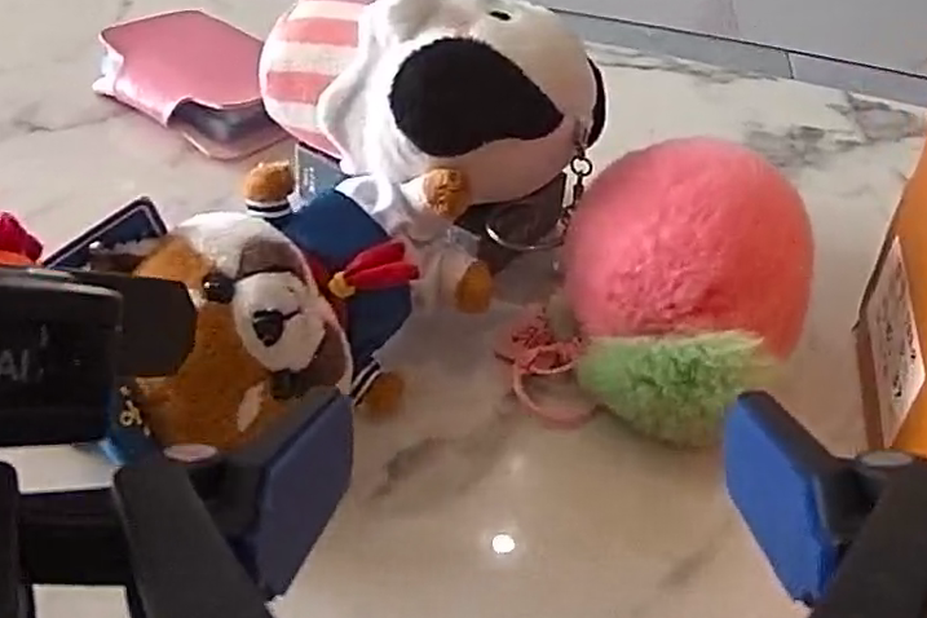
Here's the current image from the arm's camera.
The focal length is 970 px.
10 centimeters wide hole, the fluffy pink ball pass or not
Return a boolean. true
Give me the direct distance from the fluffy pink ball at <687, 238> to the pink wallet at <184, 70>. roughly 23.7 centimeters
